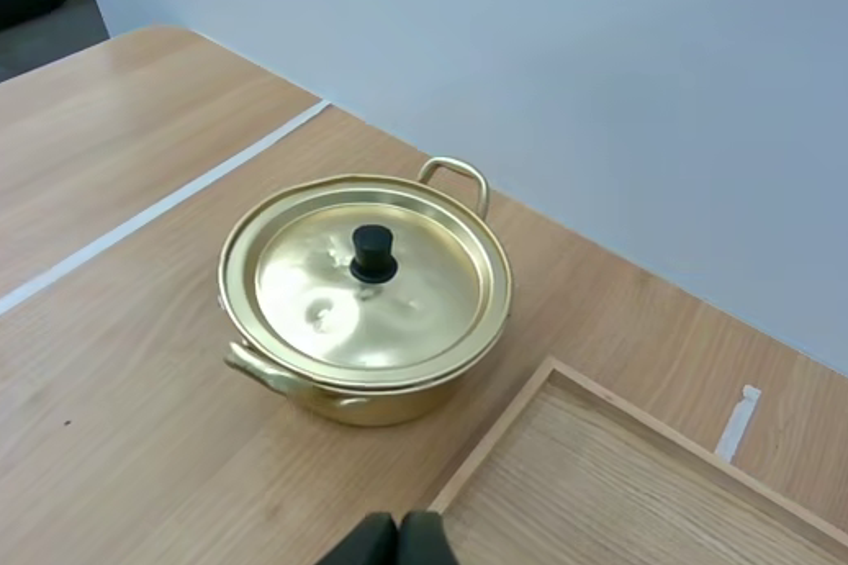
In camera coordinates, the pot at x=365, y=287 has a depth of 36.0 centimetres.
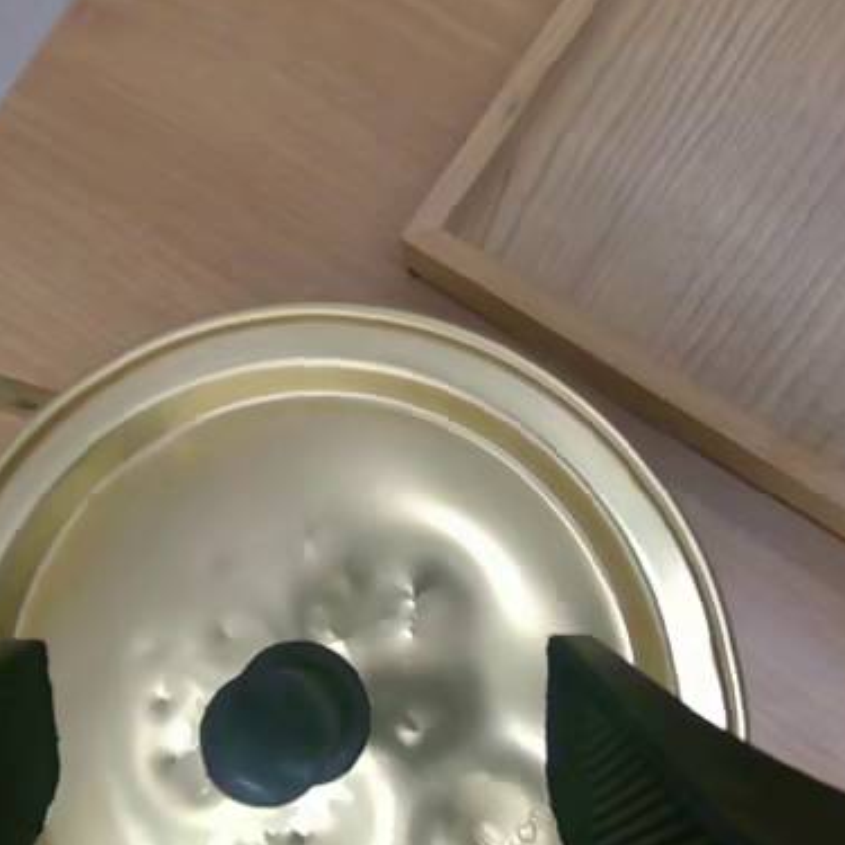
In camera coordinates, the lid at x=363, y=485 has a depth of 18.0 centimetres.
